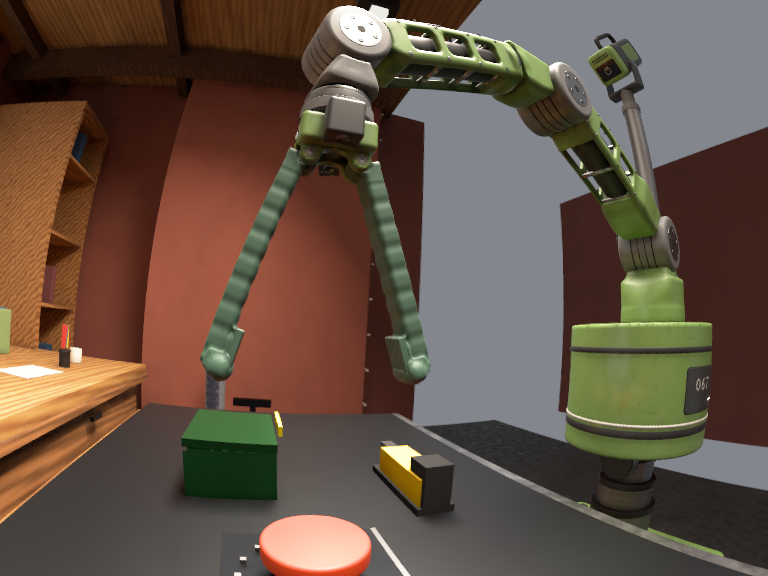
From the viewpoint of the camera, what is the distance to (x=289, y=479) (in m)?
0.65

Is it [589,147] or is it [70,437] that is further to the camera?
[70,437]

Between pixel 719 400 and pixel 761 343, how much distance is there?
2.472ft

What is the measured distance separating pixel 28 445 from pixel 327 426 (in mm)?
988

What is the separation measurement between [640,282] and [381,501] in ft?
2.22

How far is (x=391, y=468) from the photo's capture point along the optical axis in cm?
65.7

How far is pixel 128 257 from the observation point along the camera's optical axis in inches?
99.45

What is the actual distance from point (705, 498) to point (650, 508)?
6.663 feet

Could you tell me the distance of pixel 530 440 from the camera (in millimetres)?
3484

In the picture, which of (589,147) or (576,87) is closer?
(576,87)

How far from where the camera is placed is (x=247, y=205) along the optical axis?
8.402ft

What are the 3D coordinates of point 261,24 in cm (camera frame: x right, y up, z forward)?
(-88.5, 190.4, 211.5)

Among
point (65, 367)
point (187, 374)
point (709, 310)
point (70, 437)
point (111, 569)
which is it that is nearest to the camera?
point (111, 569)

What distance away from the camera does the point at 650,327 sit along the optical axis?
553 millimetres

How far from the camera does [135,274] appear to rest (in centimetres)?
253.9

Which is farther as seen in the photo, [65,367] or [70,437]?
[65,367]

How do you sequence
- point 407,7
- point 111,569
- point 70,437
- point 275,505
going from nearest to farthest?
point 111,569, point 275,505, point 70,437, point 407,7

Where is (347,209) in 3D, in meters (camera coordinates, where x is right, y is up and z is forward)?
(-0.282, 0.608, 2.824)

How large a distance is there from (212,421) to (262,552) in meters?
0.46

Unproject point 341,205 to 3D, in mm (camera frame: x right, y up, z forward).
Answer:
(-328, 637, 2811)

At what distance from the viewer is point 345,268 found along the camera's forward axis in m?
2.77

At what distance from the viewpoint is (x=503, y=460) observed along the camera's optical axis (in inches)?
113.92

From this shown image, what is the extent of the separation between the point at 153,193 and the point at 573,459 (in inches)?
169.31
